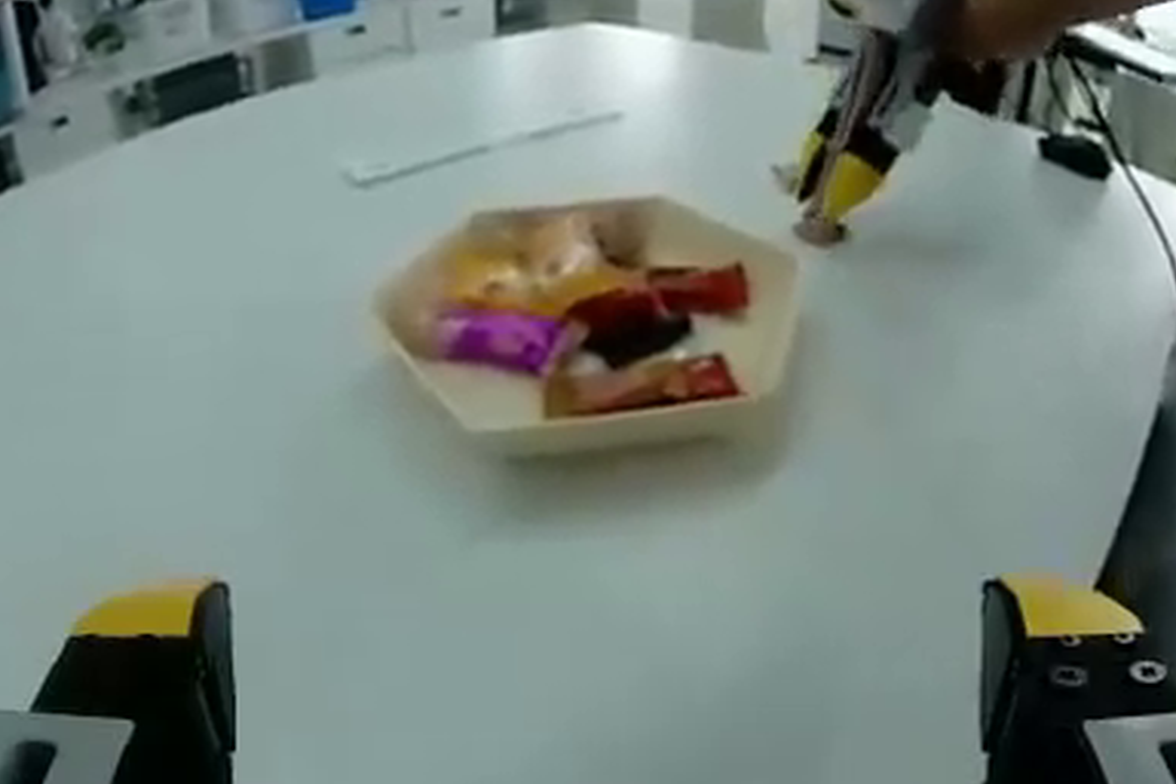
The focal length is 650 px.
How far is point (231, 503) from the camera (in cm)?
23.4
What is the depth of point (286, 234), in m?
0.461
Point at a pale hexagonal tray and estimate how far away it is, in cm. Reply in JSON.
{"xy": [705, 240], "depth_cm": 37.0}
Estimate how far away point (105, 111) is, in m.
1.691
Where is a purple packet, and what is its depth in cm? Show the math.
Pixel: (473, 335)
Opposite edges: (435, 327), (562, 350)
Size in the image = √((562 - 435)² + (350 - 327)²) = 129 px
Real size ≈ 6.3 cm
Distance = focal length · real size / size in the image = 650 · 6.3 / 129 = 31.7 cm
